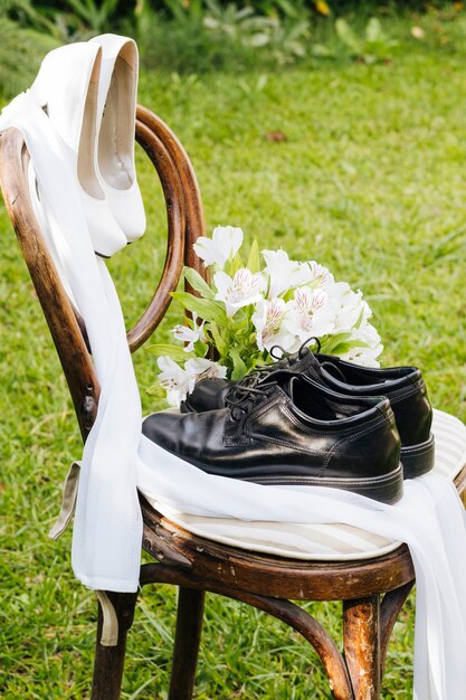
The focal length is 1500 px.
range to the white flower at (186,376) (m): 1.7
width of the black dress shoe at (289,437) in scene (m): 0.1
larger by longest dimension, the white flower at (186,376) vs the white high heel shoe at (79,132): white high heel shoe
